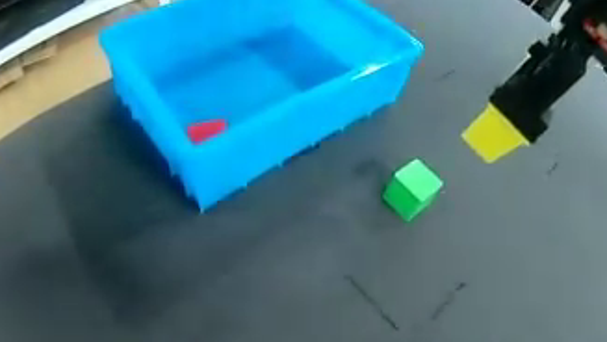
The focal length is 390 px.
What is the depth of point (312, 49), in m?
0.38
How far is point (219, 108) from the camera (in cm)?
31.2
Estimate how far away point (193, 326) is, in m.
0.23
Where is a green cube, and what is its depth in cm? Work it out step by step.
Position in the image: (414, 186)
Edge pixels: (392, 208), (430, 170)
Size in the image = √((430 - 392)² + (208 - 170)²) = 54 px
Real size ≈ 4.1 cm
Distance = focal length · real size / size in the image = 390 · 4.1 / 54 = 29.6 cm
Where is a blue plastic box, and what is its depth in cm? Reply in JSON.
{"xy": [281, 56], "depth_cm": 36.3}
